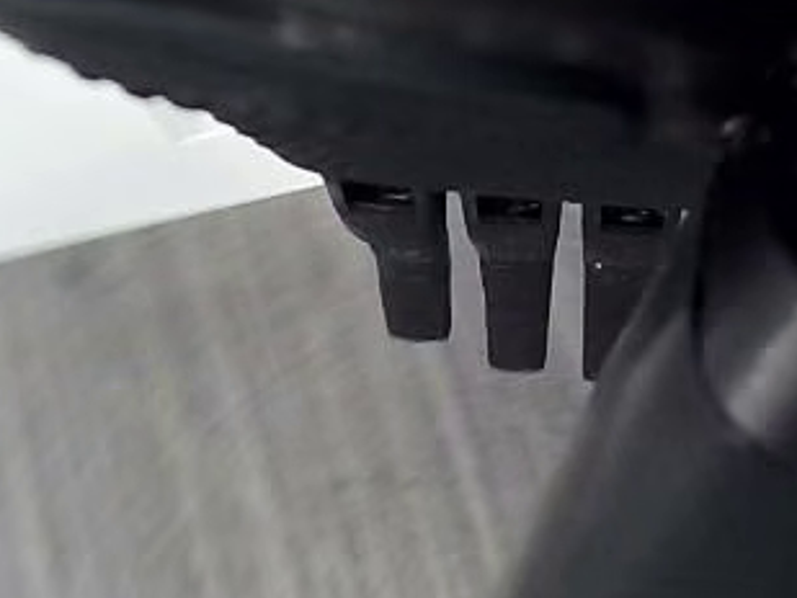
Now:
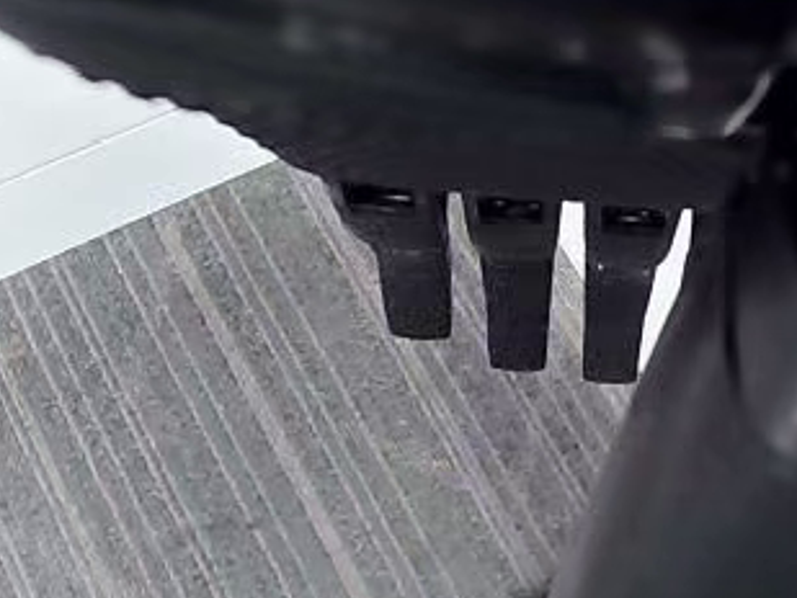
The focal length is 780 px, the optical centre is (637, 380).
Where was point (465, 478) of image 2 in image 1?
hidden
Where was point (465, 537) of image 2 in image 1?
hidden
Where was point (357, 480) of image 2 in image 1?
[514, 460]
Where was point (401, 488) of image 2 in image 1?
[552, 478]
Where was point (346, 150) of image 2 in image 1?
on the gripper
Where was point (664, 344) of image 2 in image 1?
on the gripper
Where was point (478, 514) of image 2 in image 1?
hidden
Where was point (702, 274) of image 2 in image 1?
on the gripper
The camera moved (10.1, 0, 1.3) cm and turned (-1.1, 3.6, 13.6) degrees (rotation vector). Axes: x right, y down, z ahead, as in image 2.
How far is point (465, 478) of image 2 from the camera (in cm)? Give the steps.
Same point in image 1: hidden, so can't triangulate
Depth by eye ≈ 64.3 cm
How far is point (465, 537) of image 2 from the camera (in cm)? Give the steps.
Same point in image 1: hidden, so can't triangulate
Depth by eye ≈ 63.2 cm
